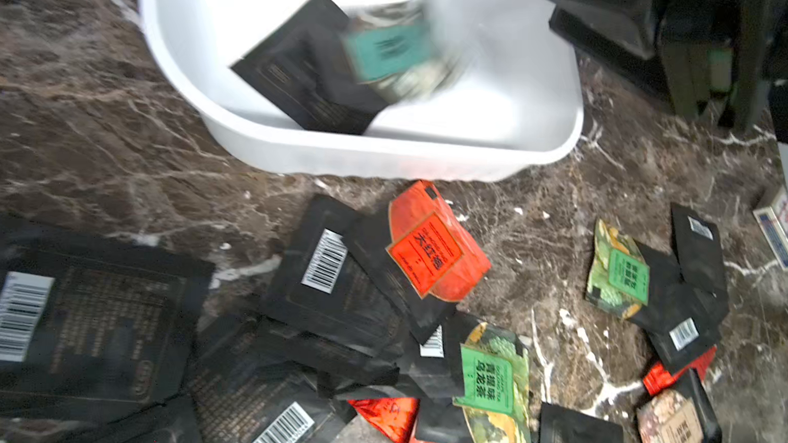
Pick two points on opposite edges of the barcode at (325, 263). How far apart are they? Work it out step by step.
Actual size ≈ 3.3 cm
Opposite edges: (315, 288), (338, 234)
Size in pixels = √((338 − 315)² + (288 − 234)²) = 59 px
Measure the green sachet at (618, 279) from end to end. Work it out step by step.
Actual size ≈ 7.6 cm
Opposite edges: (614, 313), (625, 234)
Size in pixels = √((625 − 614)² + (313 − 234)²) = 80 px
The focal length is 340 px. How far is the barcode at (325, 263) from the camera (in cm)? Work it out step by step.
Distance from the camera = focal length × actual size ÷ size in pixels = 340 × 3.3 ÷ 59 = 19.0 cm
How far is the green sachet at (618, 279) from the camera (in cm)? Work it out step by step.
Distance from the camera = focal length × actual size ÷ size in pixels = 340 × 7.6 ÷ 80 = 32.3 cm
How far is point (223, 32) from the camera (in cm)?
20.3
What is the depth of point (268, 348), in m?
0.176
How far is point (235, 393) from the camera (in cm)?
17.9
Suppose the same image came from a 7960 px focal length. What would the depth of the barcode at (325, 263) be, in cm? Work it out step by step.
Distance from the camera = focal length × actual size ÷ size in pixels = 7960 × 3.3 ÷ 59 = 445.2 cm
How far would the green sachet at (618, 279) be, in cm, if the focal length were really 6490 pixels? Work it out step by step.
Distance from the camera = focal length × actual size ÷ size in pixels = 6490 × 7.6 ÷ 80 = 616.5 cm
